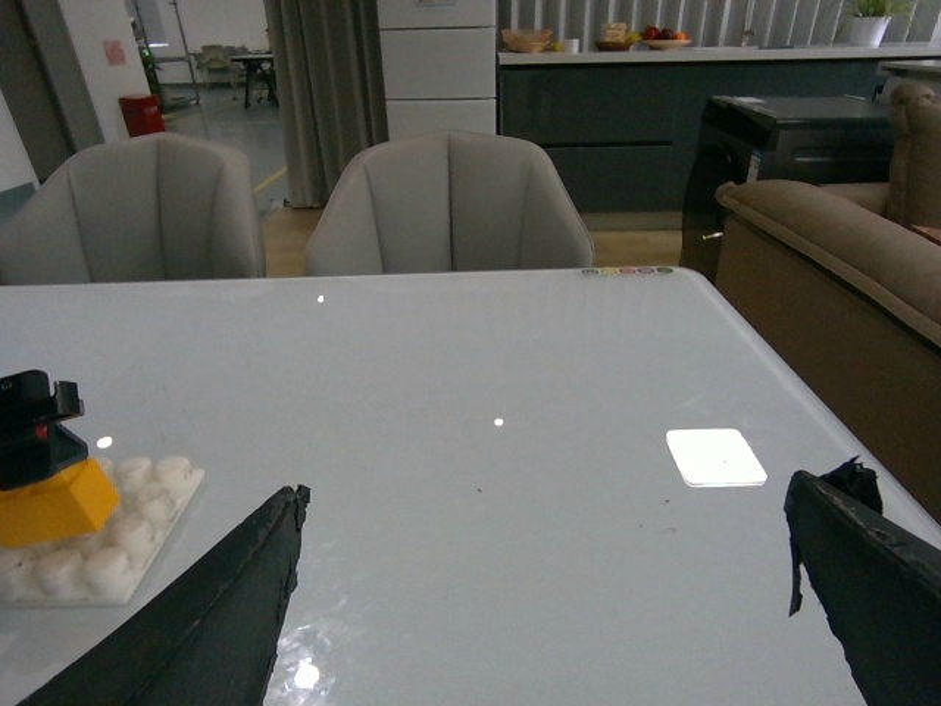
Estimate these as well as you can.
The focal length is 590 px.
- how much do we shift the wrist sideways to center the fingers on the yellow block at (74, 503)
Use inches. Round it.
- It's 10 inches to the left.
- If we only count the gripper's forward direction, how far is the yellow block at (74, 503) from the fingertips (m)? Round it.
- Approximately 0.18 meters.
